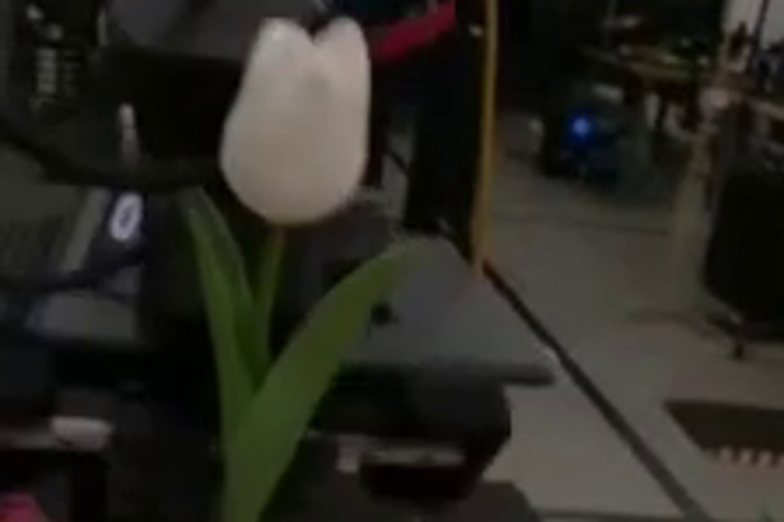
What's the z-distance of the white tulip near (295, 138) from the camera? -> 30.1 cm or so.
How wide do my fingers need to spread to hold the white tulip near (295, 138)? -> My estimate is 3.9 cm.
